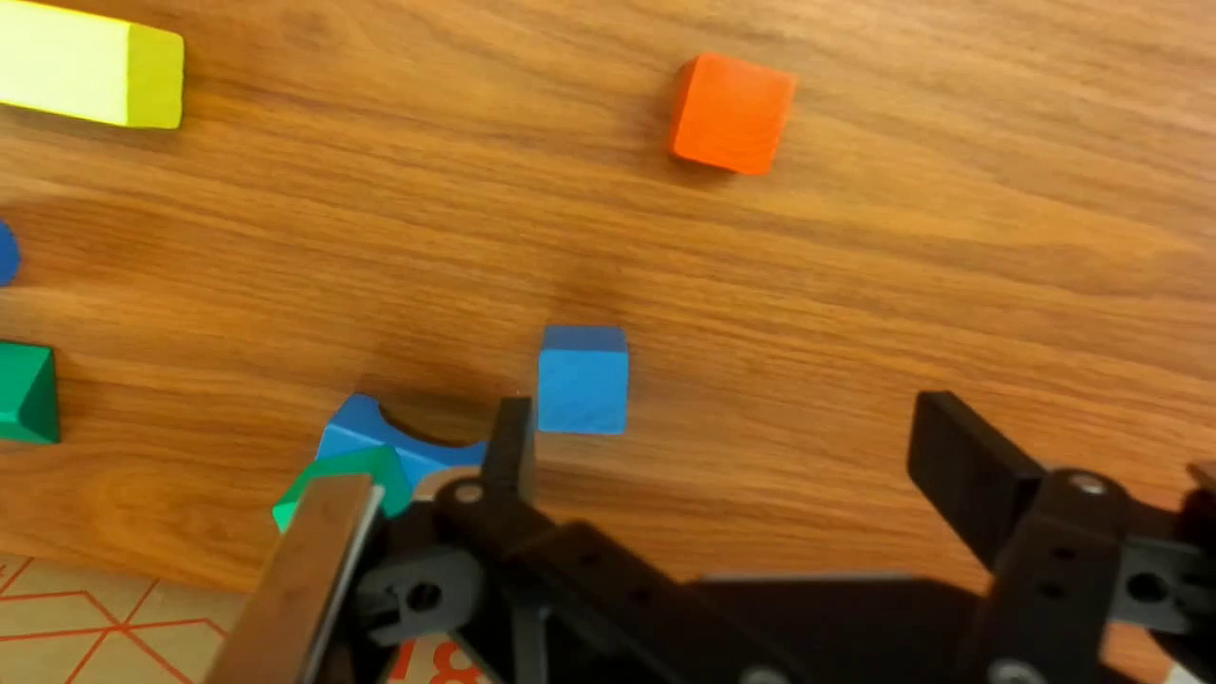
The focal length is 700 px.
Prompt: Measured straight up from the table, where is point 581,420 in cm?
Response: Its height is 4.7 centimeters.

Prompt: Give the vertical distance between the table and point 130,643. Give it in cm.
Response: It's 1.9 centimeters up.

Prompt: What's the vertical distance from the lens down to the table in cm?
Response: The camera is at 24.3 centimeters.

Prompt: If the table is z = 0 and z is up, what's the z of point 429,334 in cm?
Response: Its height is 0.0 centimeters.

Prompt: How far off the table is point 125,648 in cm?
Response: It's 2.1 centimeters up.

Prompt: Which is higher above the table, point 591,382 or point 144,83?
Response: It's point 591,382.

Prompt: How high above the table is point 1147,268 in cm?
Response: It's 0.0 centimeters up.

